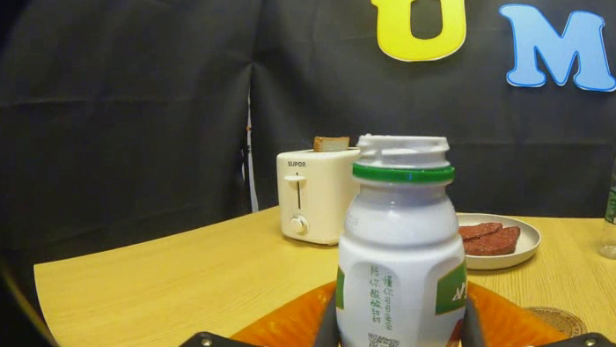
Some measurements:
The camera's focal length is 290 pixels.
> If you stretched a string from the coaster located at (x=560, y=321) straight to the bottle located at (x=400, y=282), how long would it be?
Approximately 198mm.
> For this image, determine the depth of the bottle located at (x=400, y=282).
Approximately 84mm.
> Which is the far one, the table located at (x=184, y=282) or the orange plate located at (x=290, y=324)?
The table.
> Give me the range from the camera to the point at (x=363, y=20).
Approximately 773mm.
> What's the range from the camera to the coaster located at (x=560, y=321)?
Approximately 136mm.
> Are the camera and the point at (x=359, y=28) less than 410mm apart? Write 1 for yes and 0 for no.
0
> What distance separates the orange plate located at (x=290, y=324) from the table located at (x=184, y=282)?
Approximately 260mm.
